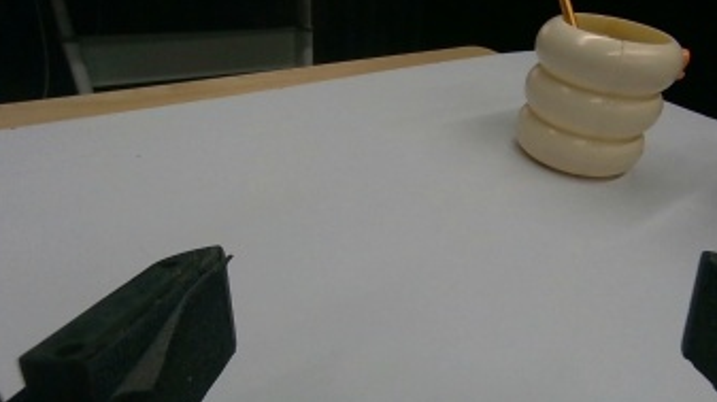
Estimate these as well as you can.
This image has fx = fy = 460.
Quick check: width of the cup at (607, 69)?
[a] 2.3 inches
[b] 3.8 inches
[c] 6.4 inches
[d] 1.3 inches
[b]
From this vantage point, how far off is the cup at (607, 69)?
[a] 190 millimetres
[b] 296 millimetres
[b]
